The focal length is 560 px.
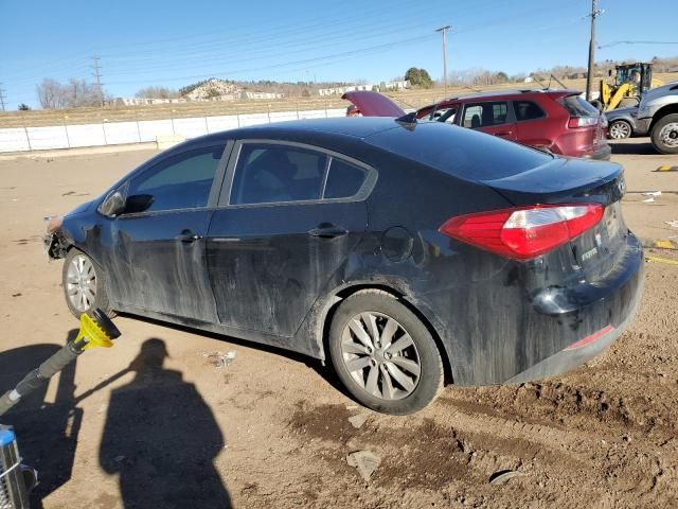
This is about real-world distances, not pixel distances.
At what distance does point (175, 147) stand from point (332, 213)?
5.57 feet

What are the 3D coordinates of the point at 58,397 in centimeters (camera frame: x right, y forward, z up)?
(-184, 369, -94)

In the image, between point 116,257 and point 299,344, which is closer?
point 299,344

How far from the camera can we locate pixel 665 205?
781 centimetres

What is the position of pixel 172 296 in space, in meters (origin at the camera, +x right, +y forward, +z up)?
(-1.20, 4.04, -0.30)

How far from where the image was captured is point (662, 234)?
630 centimetres

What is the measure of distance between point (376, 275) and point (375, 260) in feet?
0.26

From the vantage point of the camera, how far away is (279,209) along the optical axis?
340 centimetres

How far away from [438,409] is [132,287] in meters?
2.51

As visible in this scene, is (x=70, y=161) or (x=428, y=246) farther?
(x=70, y=161)

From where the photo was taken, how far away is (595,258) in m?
2.88

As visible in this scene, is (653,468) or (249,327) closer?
(653,468)

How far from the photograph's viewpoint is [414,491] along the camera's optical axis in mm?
2604

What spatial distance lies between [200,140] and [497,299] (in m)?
2.43

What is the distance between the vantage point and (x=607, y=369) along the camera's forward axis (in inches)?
138

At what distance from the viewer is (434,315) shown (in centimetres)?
285

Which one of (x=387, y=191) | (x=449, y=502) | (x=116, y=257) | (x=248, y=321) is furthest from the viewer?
(x=116, y=257)

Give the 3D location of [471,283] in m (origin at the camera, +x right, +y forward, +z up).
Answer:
(0.65, 2.73, -0.14)

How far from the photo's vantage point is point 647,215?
725 cm

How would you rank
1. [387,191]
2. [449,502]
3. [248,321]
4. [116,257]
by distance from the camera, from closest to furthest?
1. [449,502]
2. [387,191]
3. [248,321]
4. [116,257]

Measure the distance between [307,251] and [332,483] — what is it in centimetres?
124

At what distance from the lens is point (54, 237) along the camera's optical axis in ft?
17.1

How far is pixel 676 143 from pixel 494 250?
1302 centimetres
